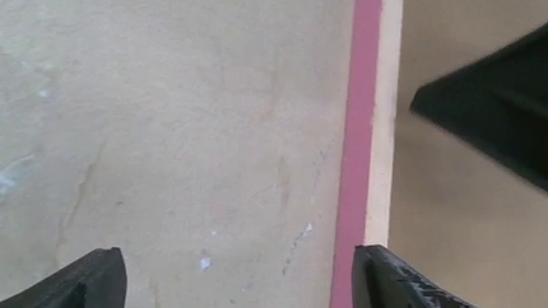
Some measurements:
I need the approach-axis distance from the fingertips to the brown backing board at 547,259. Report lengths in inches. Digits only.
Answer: 4.6
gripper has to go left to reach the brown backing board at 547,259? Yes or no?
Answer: No
